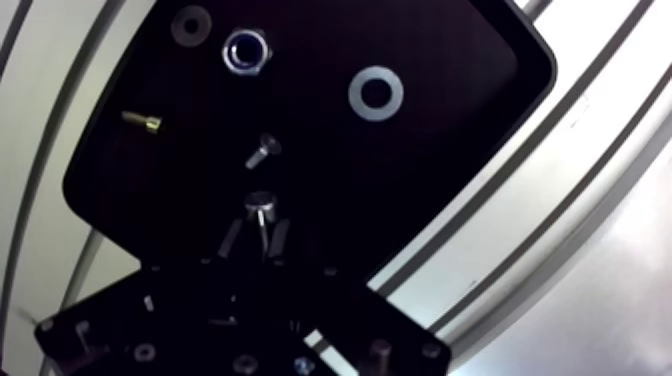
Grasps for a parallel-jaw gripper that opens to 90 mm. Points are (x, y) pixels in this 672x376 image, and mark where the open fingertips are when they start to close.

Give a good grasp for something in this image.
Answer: [[215, 113], [319, 177]]

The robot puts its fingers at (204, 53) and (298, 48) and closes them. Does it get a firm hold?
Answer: Yes

